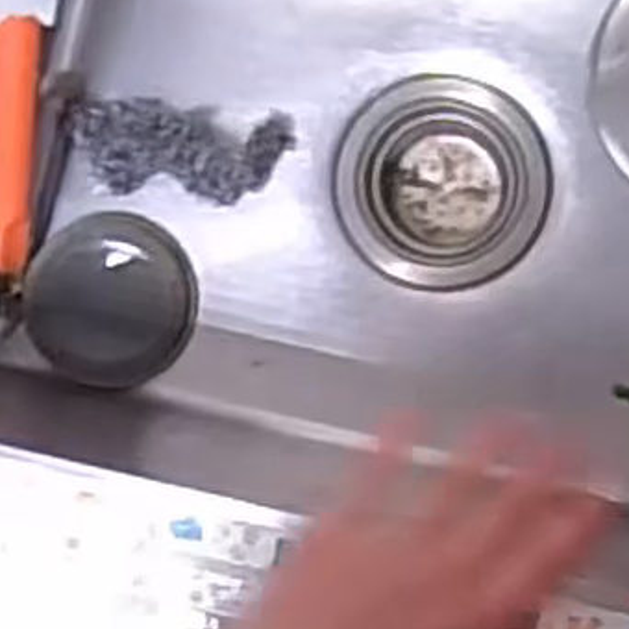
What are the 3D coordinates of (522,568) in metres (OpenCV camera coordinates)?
(0.075, 0.092, 0.490)

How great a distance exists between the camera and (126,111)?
705 millimetres

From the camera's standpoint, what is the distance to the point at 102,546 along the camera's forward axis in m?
0.521

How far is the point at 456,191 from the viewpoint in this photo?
74.9 cm

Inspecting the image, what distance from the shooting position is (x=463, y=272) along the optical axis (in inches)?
27.76

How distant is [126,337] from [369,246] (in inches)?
5.19

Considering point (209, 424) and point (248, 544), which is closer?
point (248, 544)

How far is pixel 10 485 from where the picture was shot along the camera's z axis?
1.719 ft

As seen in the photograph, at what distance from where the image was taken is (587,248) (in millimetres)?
689

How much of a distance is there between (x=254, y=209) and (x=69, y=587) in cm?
25.4

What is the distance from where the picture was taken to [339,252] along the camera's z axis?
0.706 m

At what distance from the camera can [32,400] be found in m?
0.713

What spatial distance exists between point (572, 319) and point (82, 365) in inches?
9.81

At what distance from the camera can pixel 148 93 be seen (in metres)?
0.721

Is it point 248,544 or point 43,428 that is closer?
point 248,544

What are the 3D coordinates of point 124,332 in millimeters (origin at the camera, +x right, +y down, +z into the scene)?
(-92, 9, 678)

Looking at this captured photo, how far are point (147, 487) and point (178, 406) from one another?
205mm

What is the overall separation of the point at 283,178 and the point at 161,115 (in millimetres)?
70

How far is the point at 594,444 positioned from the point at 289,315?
171 mm

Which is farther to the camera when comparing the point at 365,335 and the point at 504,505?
the point at 365,335

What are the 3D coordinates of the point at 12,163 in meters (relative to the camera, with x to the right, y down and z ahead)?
(-0.140, -0.070, 0.647)
